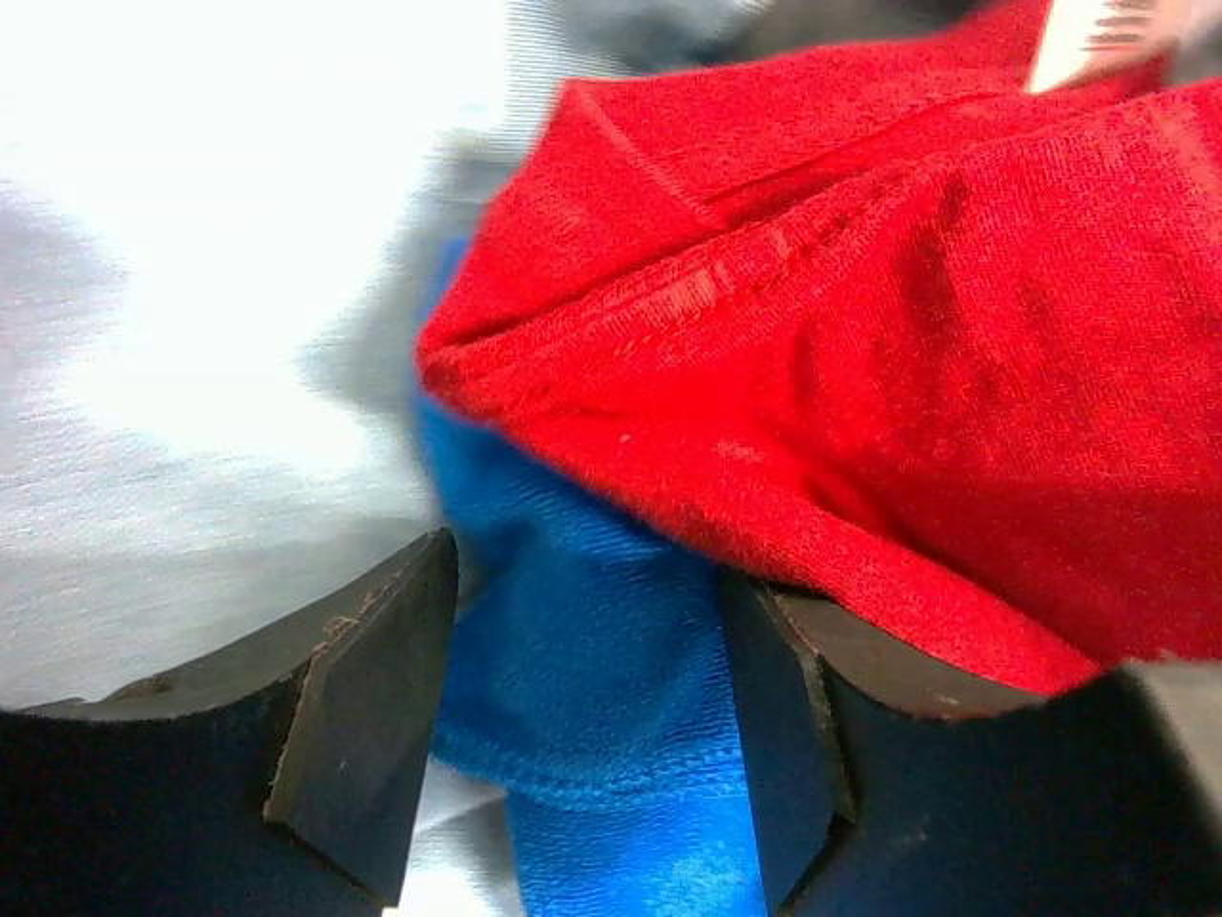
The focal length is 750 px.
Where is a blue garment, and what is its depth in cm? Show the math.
Position in the image: (587, 702)
Edge pixels: (448, 678), (720, 636)
Size in the image = √((720 - 448)² + (678 - 636)²) = 275 px
True size ≈ 5.1 cm
Depth = focal length × true size / size in the image = 750 × 5.1 / 275 = 13.9 cm
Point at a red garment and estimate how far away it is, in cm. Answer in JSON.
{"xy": [863, 314], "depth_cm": 14.3}
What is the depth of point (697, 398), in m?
0.136
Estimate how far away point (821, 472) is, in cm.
14.4
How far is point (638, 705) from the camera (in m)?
0.127
